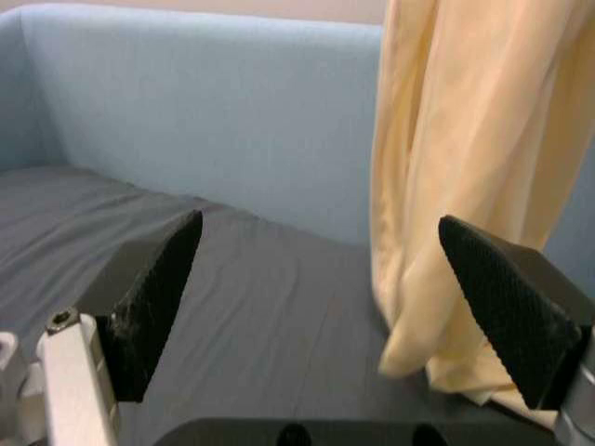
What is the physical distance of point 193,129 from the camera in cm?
77.0

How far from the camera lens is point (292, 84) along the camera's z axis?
0.674 m

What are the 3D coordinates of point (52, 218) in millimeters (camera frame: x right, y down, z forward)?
(-494, -10, 609)

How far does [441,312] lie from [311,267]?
0.919 feet

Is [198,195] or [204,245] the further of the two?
[198,195]

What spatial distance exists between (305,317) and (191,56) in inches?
22.14

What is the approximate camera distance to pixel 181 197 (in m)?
0.778

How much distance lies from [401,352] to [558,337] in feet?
0.935

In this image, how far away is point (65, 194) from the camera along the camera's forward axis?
2.350ft

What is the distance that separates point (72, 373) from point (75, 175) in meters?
0.972

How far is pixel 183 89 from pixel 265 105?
0.731 ft

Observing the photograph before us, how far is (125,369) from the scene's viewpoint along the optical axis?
77mm

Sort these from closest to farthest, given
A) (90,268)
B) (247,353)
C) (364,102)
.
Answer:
(247,353), (90,268), (364,102)

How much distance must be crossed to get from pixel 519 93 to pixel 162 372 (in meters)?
0.425

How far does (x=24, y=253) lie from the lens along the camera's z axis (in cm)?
51.0

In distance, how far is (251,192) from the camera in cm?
76.0

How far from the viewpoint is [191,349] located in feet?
1.294

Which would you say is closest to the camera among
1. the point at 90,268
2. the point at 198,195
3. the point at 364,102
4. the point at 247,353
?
the point at 247,353

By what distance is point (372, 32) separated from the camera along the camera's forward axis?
62.5cm

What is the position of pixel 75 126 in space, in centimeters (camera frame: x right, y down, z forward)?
(-65.2, -22.0, 88.9)

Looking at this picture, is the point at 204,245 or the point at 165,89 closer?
the point at 204,245

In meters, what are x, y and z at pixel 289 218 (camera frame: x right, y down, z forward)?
(-0.013, -0.012, 0.742)

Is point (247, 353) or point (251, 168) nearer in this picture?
point (247, 353)
